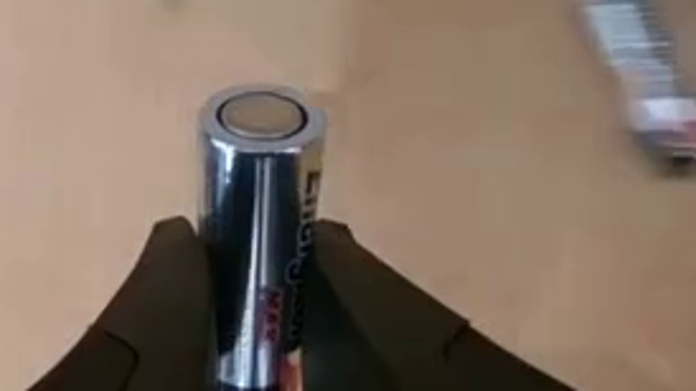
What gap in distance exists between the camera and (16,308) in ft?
0.637

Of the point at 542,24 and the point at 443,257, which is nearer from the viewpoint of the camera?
the point at 542,24

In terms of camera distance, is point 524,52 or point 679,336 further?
point 679,336

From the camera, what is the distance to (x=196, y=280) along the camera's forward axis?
0.087m

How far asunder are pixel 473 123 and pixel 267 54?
44 millimetres

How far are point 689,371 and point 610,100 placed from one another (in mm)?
65

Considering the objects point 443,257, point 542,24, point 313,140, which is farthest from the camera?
point 443,257

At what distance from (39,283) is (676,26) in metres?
0.148

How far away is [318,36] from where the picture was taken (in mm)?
168

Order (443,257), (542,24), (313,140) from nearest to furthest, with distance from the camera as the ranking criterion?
1. (313,140)
2. (542,24)
3. (443,257)

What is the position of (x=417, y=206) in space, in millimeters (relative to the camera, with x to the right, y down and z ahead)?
(14, 2, 182)

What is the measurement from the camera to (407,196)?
18.2 cm

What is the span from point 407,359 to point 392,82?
105mm

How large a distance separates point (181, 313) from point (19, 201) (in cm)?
12.1

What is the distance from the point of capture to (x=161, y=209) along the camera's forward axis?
0.183 meters

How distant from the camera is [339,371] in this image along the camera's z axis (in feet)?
0.281

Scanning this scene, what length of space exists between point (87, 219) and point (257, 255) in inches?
4.06

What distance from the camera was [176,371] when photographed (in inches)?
2.64

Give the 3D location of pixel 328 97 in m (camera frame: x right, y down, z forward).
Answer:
(-0.004, -0.020, 0.173)

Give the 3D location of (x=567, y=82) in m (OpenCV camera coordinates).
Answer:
(0.042, -0.023, 0.171)

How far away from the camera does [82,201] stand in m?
0.182

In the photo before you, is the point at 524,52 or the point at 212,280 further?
the point at 524,52

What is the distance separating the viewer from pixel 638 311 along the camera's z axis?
0.629ft
